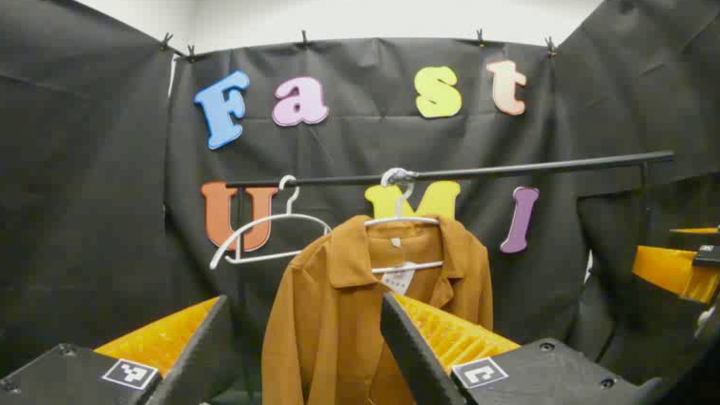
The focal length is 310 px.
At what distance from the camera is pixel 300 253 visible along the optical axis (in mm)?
458

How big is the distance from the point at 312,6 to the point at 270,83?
86.5cm

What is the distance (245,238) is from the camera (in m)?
1.02

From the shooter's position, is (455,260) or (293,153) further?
(293,153)

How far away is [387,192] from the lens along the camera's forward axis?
3.371 feet

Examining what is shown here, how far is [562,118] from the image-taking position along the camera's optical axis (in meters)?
0.93

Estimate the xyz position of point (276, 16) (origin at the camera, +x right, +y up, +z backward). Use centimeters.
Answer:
(-46.5, 123.6, -146.1)

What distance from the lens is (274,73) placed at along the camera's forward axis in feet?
3.50

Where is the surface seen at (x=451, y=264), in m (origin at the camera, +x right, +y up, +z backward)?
(0.151, -0.117, -0.484)

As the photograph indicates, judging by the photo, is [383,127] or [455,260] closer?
[455,260]

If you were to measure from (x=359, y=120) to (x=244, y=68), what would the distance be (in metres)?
0.53

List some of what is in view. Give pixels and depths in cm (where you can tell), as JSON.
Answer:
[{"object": "smooth white plastic-looking hanger", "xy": [402, 222]}, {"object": "slim black matt metal rail", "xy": [511, 170], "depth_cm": 39.6}, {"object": "rust-brown matt cloth shirt", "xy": [360, 333], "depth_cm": 47.7}]

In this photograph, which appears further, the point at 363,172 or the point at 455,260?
the point at 363,172

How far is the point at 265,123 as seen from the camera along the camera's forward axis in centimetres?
105.5

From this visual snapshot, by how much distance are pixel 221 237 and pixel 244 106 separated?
0.57m

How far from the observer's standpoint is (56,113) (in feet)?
1.80

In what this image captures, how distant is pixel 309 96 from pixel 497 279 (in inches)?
40.58

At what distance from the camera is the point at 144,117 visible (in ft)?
2.97
